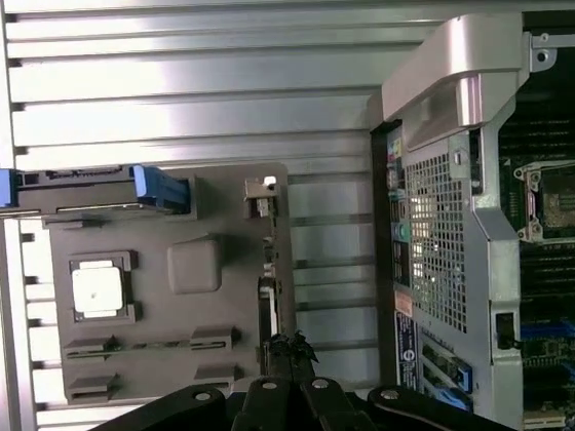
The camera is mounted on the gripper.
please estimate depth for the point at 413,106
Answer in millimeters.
284

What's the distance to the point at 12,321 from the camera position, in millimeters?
358

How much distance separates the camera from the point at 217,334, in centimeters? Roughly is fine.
35

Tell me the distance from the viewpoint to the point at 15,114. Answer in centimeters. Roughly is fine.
36

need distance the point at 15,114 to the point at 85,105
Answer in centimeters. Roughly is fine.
6

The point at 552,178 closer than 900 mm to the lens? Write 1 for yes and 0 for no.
1

